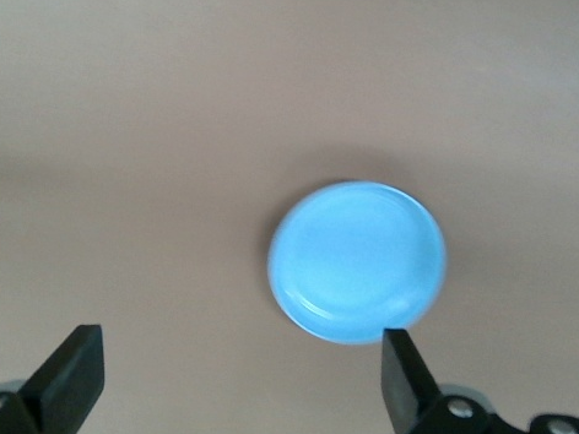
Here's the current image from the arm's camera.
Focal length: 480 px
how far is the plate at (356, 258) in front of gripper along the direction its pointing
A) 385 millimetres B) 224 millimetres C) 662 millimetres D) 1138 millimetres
A

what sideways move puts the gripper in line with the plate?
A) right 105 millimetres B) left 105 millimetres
A

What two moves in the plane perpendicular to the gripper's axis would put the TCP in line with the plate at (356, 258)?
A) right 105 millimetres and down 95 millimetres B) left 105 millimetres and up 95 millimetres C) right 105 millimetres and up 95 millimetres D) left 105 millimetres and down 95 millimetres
A

